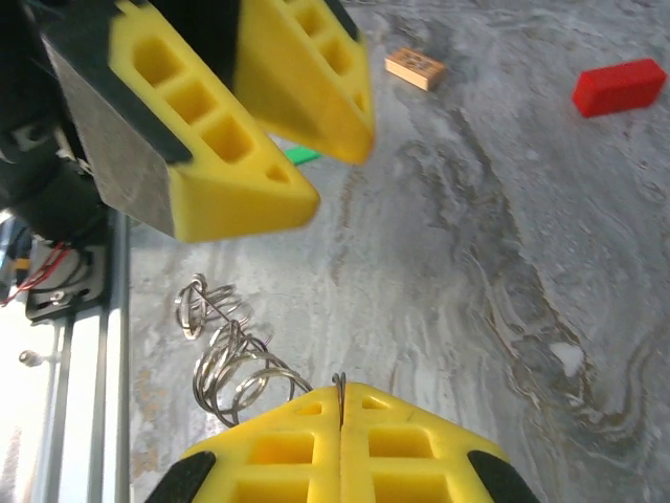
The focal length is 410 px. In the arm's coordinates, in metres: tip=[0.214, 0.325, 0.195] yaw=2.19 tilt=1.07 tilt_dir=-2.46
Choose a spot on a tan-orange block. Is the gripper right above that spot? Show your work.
Tan-orange block: at (412, 69)
Where the gripper would land: (379, 488)
Error right in the image ≈ 0.065 m
Error up in the image ≈ 0.371 m
Image right, in the arm's axes = (cos(yaw), sin(yaw)) = (cos(2.19), sin(2.19)) = (-0.580, 0.814)
Image up, in the arm's axes = (-sin(yaw), cos(yaw)) = (-0.814, -0.580)
Move = error right × image right + error up × image up = 0.065 × (-0.580, 0.814) + 0.371 × (-0.814, -0.580) = (-0.340, -0.162) m
Goal = tip + move = (0.214, 0.325) + (-0.340, -0.162) = (-0.126, 0.163) m
Length of the move = √((-0.340)² + (-0.162)²) = 0.377 m
Lined up (within 0.02 m)? 0.377 ≥ 0.02, so no
